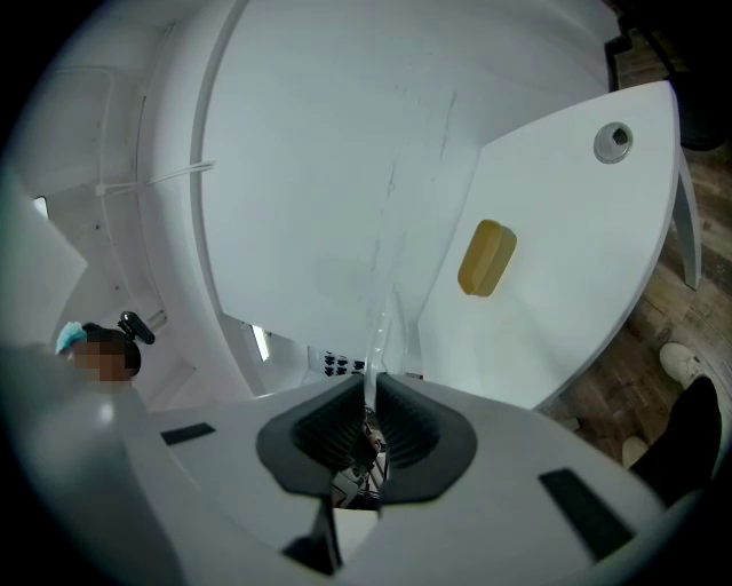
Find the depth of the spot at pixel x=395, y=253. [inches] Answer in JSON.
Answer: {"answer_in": 27.6}
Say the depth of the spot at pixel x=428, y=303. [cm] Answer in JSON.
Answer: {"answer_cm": 75.8}
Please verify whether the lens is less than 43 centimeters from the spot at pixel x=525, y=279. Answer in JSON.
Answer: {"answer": true}
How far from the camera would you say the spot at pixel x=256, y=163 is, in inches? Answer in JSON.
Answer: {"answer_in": 22.9}
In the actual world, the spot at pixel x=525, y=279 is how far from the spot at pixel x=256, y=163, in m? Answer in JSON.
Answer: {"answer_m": 1.004}
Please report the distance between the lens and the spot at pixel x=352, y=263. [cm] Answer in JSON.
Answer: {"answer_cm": 75.5}
